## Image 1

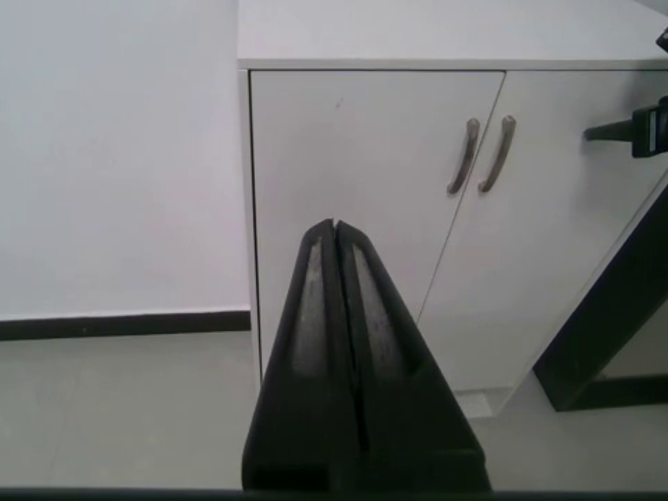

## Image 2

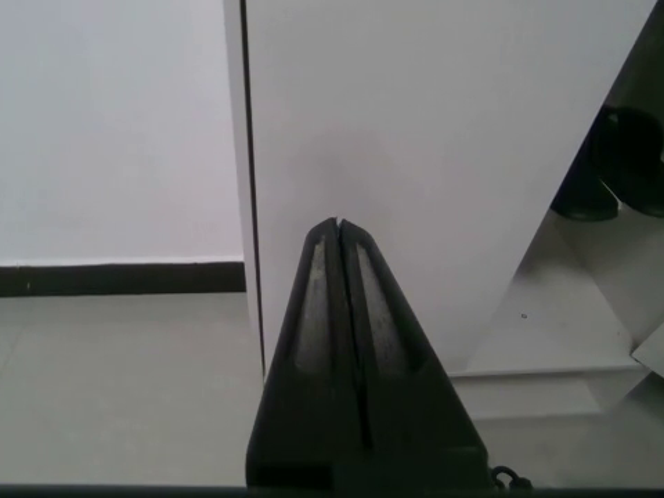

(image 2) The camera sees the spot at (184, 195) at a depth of 67.9 cm.
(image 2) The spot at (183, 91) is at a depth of 57.1 cm.
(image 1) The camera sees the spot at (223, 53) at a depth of 67.8 cm.
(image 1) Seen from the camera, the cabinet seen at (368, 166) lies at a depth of 50.8 cm.
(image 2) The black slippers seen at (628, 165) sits 52.9 cm from the camera.
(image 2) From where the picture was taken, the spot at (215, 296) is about 80.9 cm away.
